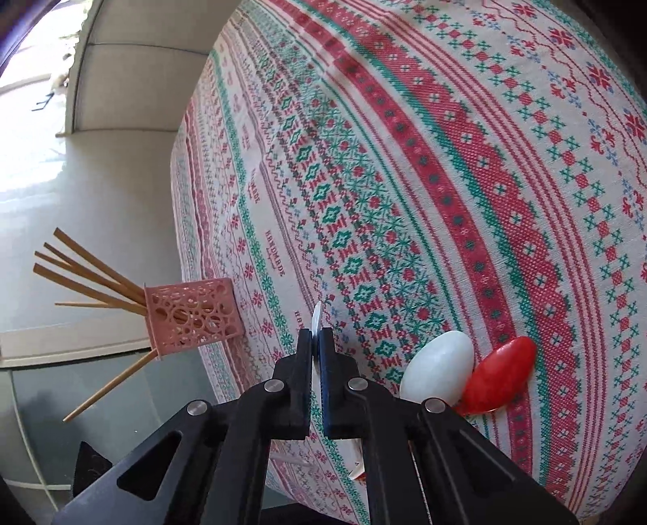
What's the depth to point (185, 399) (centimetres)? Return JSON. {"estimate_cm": 43.6}
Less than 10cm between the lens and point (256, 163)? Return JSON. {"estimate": false}
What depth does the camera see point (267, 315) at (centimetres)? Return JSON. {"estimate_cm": 22.5}
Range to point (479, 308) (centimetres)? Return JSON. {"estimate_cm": 9.9}
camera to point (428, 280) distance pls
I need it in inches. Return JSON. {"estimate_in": 4.6}
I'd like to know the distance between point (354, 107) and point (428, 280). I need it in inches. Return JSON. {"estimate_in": 4.5}
